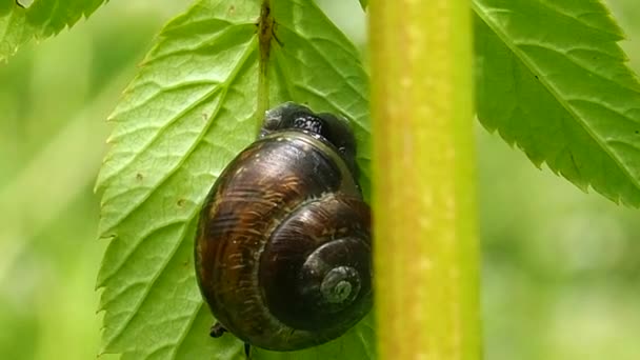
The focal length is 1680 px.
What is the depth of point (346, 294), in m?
0.15
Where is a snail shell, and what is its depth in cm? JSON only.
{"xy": [287, 236], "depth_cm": 15.9}
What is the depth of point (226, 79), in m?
0.15
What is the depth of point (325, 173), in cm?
16.5
